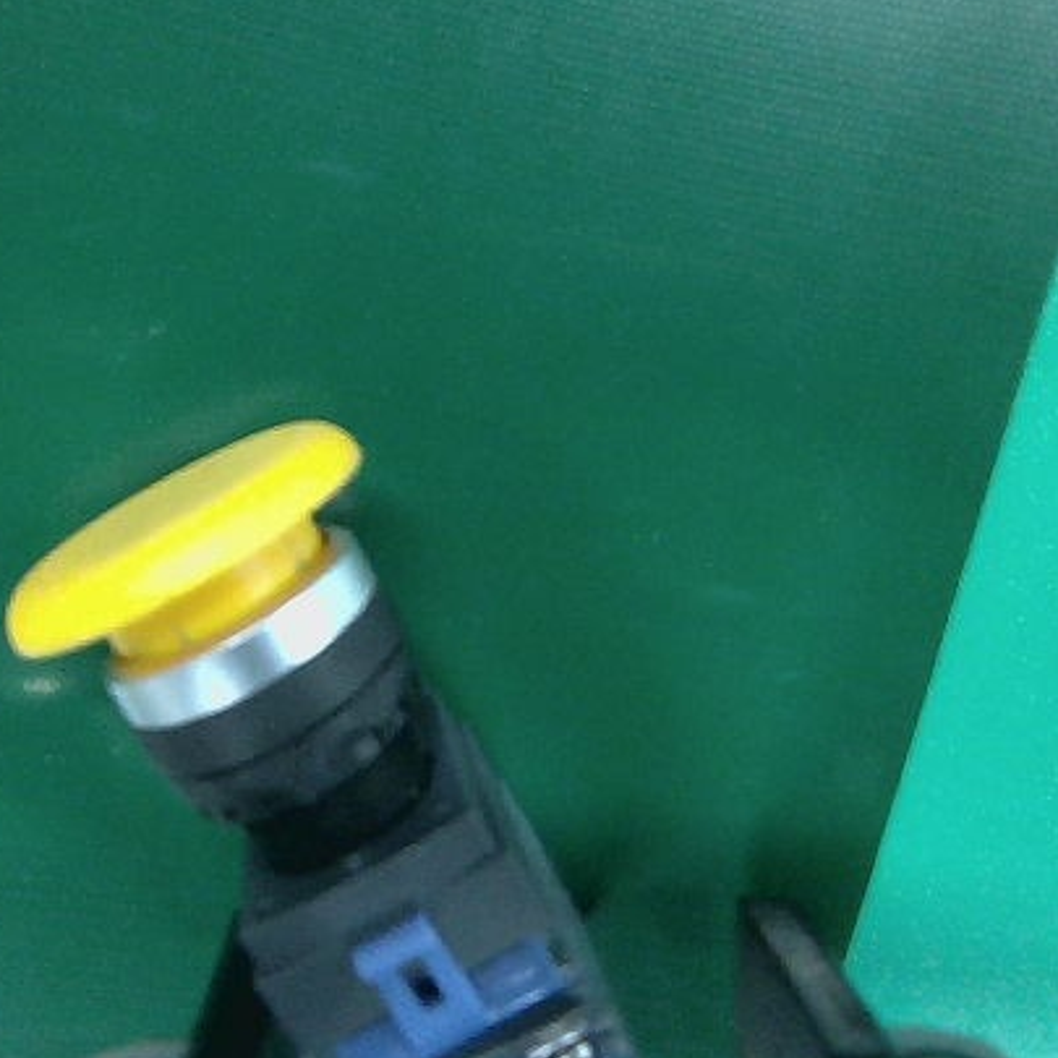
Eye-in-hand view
Along its longest axis, the yellow button measures 0.041 m.
